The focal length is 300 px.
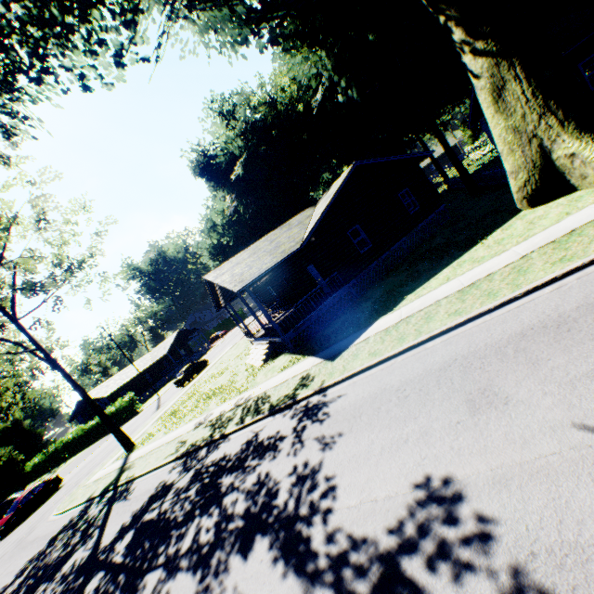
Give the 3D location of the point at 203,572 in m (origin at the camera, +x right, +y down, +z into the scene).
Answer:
(-1.87, 5.51, 5.94)

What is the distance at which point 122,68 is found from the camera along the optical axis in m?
14.3

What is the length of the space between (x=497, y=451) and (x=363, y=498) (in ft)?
7.41

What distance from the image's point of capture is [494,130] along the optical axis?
1196cm

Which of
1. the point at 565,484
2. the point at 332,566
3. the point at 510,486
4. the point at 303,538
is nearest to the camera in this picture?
the point at 565,484

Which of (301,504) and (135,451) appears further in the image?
(135,451)

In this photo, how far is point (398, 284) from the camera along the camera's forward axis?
1485cm

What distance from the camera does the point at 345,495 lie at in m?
5.35

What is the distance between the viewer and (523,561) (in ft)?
10.2

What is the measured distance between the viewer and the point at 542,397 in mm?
4570

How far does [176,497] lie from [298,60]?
24.2 meters

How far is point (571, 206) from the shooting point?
9945 millimetres

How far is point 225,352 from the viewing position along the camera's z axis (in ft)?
120

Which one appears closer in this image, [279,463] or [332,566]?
[332,566]

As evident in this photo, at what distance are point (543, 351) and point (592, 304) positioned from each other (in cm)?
141

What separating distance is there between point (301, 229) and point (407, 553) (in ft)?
55.1

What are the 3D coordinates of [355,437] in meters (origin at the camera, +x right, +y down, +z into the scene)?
(1.31, 3.11, 6.58)

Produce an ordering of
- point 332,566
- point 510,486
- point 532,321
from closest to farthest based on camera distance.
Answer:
point 510,486 → point 332,566 → point 532,321

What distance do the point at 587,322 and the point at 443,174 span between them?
37.1m

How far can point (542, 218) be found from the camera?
10594 millimetres

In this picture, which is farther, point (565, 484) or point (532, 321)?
point (532, 321)

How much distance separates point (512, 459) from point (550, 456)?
0.44 m

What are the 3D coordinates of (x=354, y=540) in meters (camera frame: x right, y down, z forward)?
(0.86, 3.68, 4.49)
